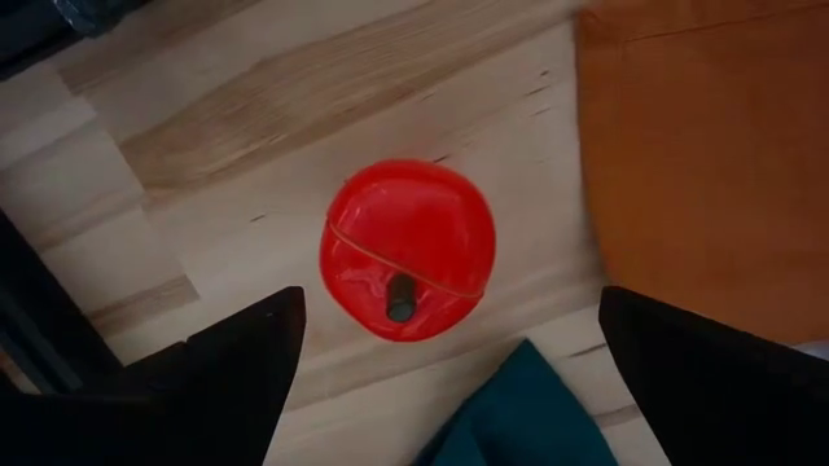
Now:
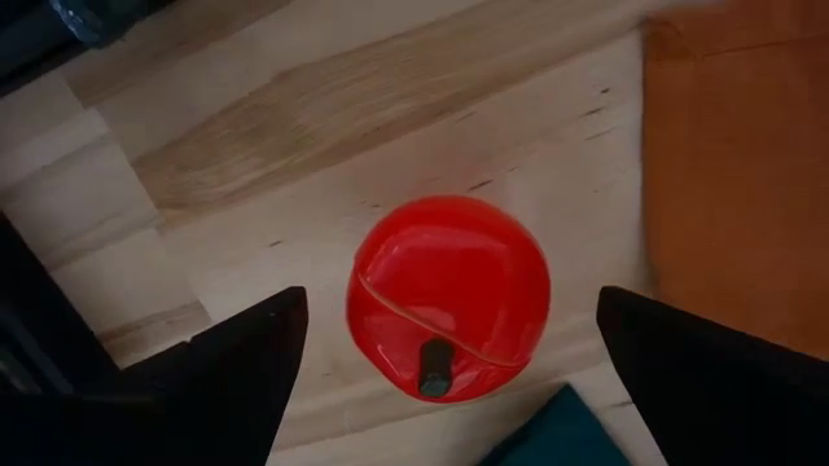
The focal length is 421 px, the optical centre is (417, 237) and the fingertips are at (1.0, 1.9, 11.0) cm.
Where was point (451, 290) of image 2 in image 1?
[412, 233]
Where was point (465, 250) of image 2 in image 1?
[423, 199]
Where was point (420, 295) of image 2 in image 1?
[385, 239]
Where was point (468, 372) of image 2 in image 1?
[430, 302]
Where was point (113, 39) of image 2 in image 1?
[107, 28]
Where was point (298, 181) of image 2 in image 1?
[277, 159]
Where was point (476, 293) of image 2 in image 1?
[433, 235]
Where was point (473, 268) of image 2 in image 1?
[430, 215]
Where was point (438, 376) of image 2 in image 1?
[403, 301]
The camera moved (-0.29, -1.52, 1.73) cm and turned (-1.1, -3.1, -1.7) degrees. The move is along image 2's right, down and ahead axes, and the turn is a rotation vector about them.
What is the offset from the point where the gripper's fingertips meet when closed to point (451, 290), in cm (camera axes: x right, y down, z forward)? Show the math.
In image 1: (412, 233)
Lens distortion: small
With the camera's turn undone = (412, 233) rotated by (1.1, 3.1, 1.7) degrees = (435, 225)
Shift in y = 225 - 290 = -65 px
Pixels from centre = 225 - 237 = -12 px
Depth = (focal length × move down - pixels from centre × move ahead) / shift = (421 × (-1.52) - (-12) × 1.73) / (-65) = (-639.92 - (-20.76)) / (-65) = -619.16 / (-65) = 9.5 cm
Right of the camera = (x - centre x) × depth / focal length = (451 - 417) × 9.5 / 421 = 0.8 cm
Down from the camera = (y - centre y) × depth / focal length = (290 - 237) × 9.5 / 421 = 1.2 cm
From the fingertips = (right, down, depth) - fingertips = (0.8, 1.2, 9.5) - (1.0, 1.9, 11.0) = (-0.2, -0.7, -1.5) cm
Between the fingers? maybe
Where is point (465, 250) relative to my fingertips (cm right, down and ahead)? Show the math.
In image 1: (423, 199)
Lens distortion: small
With the camera's turn undone = (423, 199) rotated by (1.1, 3.1, 1.7) degrees = (447, 191)
Shift in y = 191 - 250 = -59 px
Pixels from centre = 191 - 237 = -46 px
Depth = (focal length × move down - pixels from centre × move ahead) / shift = (421 × (-1.52) - (-46) × 1.73) / (-59) = (-639.92 - (-79.58)) / (-59) = -560.34 / (-59) = 9.5 cm
Right of the camera = (x - centre x) × depth / focal length = (465 - 417) × 9.5 / 421 = 1.1 cm
Down from the camera = (y - centre y) × depth / focal length = (250 - 237) × 9.5 / 421 = 0.3 cm
From the fingertips = (right, down, depth) - fingertips = (1.1, 0.3, 9.5) - (1.0, 1.9, 11.0) = (0.1, -1.6, -1.5) cm
Between the fingers? no
